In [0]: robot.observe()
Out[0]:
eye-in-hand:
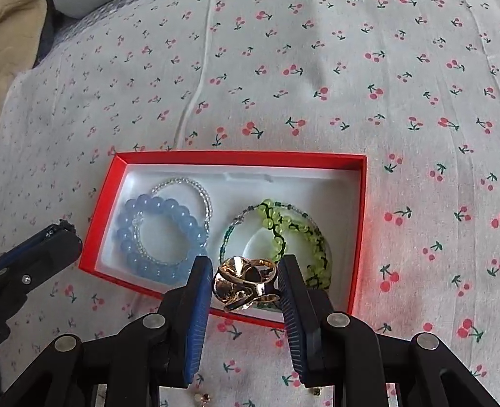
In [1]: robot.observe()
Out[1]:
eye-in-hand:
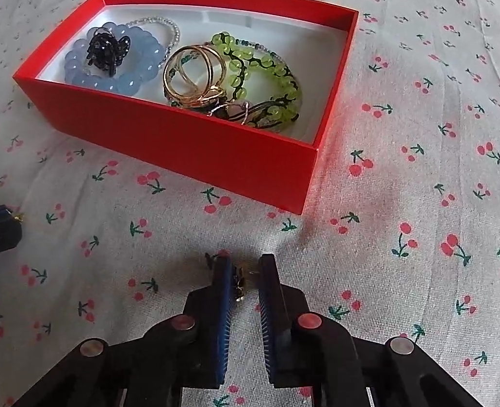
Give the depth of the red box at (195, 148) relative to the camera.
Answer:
4.6 inches.
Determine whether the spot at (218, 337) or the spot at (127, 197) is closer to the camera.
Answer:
The spot at (218, 337).
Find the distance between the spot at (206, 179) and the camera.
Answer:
5.6 inches.
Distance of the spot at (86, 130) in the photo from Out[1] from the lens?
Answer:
5.7 inches.
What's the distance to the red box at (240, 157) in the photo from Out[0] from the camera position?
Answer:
7.0 inches.
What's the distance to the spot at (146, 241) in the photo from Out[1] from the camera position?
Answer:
5.2 inches.
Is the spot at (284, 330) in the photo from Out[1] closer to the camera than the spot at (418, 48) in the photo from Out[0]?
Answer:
Yes.
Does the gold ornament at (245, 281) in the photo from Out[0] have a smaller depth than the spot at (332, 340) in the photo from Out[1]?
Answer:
No.
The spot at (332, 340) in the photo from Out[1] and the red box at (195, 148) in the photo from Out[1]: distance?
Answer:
3.4 inches.
